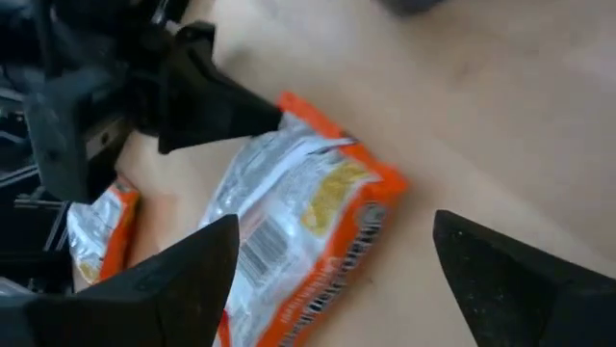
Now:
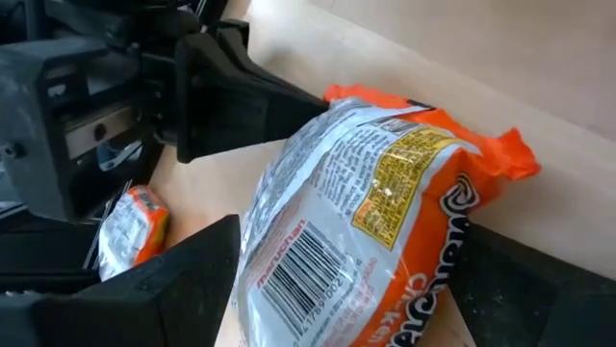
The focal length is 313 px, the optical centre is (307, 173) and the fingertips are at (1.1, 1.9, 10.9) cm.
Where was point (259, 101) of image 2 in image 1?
[225, 105]
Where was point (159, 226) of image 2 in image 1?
[131, 207]
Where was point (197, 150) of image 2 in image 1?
[174, 143]
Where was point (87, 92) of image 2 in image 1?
[91, 104]
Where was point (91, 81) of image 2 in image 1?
[94, 96]
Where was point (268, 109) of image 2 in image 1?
[232, 116]
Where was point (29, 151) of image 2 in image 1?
[59, 159]
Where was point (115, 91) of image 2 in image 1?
[109, 99]
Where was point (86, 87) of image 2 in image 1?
[91, 102]
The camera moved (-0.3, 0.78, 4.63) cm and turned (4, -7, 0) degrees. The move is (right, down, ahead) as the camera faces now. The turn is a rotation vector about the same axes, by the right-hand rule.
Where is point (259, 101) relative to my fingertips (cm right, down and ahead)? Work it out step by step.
Same point in image 1: (225, 105)
Lens distortion: small
Without the rotation = (225, 105) rotated by (-4, 7, 0) degrees = (266, 129)
Shift in y = 129 − 101 = 28 px
Pixels from centre = 129 − 173 = -44 px
Depth = (focal length × move down − pixels from centre × move ahead) ÷ shift = (313 × 0.78 − (-44) × 4.63) ÷ 28 = (244.14 − (-203.72)) ÷ 28 = 447.86 ÷ 28 = 16.0 cm
Right of the camera = (x − centre x) × depth ÷ focal length = (259 − 307) × 16.0 ÷ 313 = -2.5 cm
Down from the camera = (y − centre y) × depth ÷ focal length = (101 − 173) × 16.0 ÷ 313 = -3.7 cm
From the fingertips = (right, down, depth) − fingertips = (-2.5, -3.7, 16.0) − (1.1, 1.9, 10.9) = (-3.6, -5.6, 5.1) cm
Would the fingertips close on that exact spot? no
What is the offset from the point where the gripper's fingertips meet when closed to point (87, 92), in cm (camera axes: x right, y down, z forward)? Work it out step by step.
Same point in image 1: (91, 104)
Lens distortion: small
Without the rotation = (91, 104) rotated by (-4, 7, 0) degrees = (145, 131)
Shift in x = 145 − 87 = 58 px
Pixels from centre = 145 − 307 = -162 px
Depth = (focal length × move right − pixels from centre × move ahead) ÷ shift = (313 × (-0.3) − (-162) × 4.63) ÷ 58 = (-93.9 − (-750.06)) ÷ 58 = 656.16 ÷ 58 = 11.3 cm
Right of the camera ≈ -8.1 cm
Down from the camera ≈ -3.0 cm
From the fingertips = (right, down, depth) − fingertips = (-8.1, -3.0, 11.3) − (1.1, 1.9, 10.9) = (-9.2, -4.9, 0.4) cm
Would the fingertips close on that exact spot? no
